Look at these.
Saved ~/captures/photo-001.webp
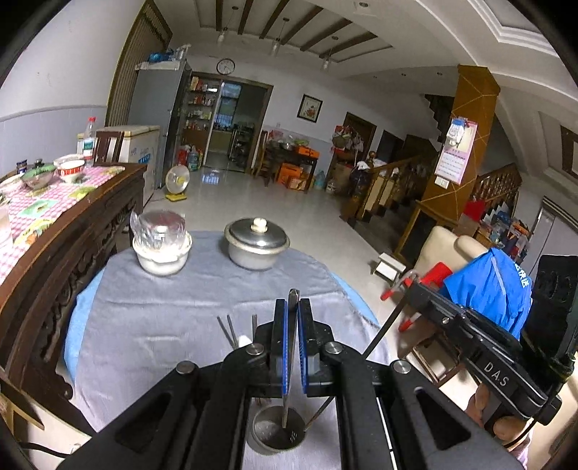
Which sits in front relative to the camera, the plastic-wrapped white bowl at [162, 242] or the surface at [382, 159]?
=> the plastic-wrapped white bowl at [162, 242]
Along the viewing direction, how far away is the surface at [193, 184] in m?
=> 3.09 meters
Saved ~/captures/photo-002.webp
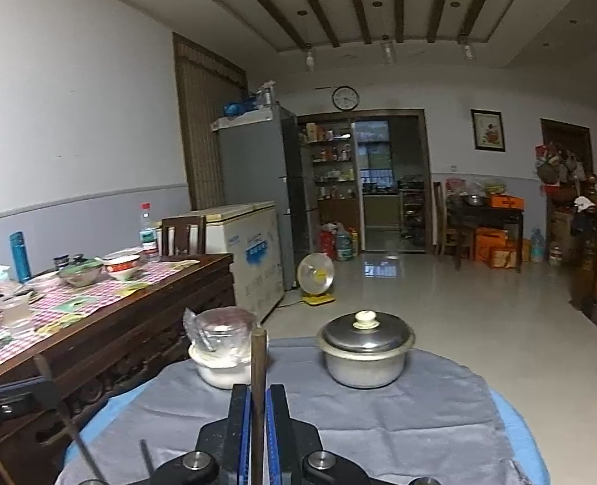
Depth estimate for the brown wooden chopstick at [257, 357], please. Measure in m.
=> 0.11 meters
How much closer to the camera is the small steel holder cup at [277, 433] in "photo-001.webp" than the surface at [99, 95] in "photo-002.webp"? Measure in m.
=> 1.49 meters
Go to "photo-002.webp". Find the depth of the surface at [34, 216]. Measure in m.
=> 1.31 meters
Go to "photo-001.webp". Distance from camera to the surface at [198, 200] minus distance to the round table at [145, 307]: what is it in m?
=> 2.15 meters
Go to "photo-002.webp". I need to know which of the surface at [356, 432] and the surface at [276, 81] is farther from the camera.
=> the surface at [276, 81]
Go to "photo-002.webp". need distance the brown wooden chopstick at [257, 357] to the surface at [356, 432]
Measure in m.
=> 0.53 meters
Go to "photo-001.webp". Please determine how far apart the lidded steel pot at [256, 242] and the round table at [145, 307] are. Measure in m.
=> 0.37 meters
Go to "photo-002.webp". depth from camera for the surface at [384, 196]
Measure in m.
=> 5.04 meters
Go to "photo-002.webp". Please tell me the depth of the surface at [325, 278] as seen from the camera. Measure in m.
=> 2.90 meters
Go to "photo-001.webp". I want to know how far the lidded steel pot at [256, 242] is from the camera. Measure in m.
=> 0.67 meters
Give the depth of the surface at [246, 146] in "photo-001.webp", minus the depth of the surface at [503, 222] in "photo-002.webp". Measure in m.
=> 0.88 meters
